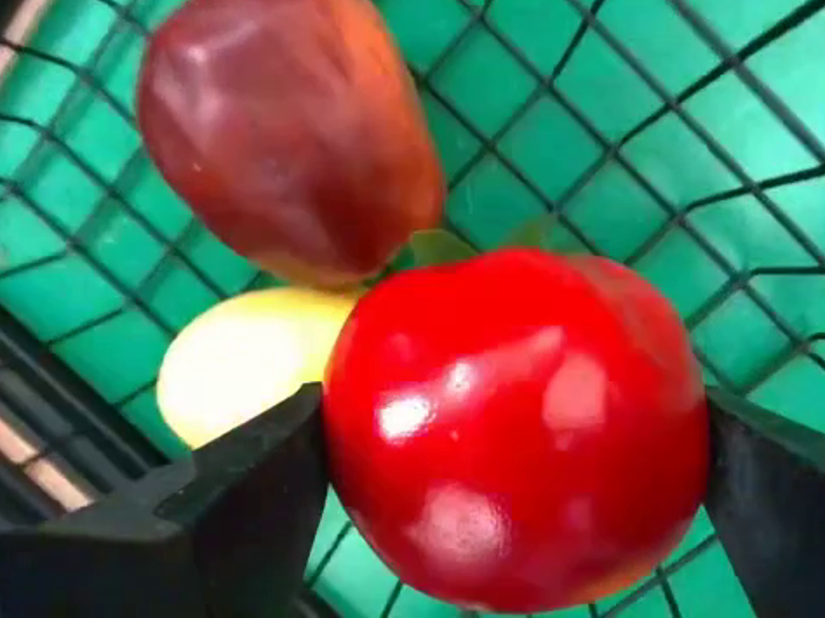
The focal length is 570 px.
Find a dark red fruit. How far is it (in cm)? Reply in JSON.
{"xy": [291, 133], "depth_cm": 11.9}
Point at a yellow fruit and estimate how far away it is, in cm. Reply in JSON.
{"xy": [248, 361], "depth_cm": 14.0}
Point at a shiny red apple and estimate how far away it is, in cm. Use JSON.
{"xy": [519, 425], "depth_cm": 7.8}
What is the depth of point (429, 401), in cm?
8.0
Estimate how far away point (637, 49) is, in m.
0.163
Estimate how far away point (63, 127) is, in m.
0.194
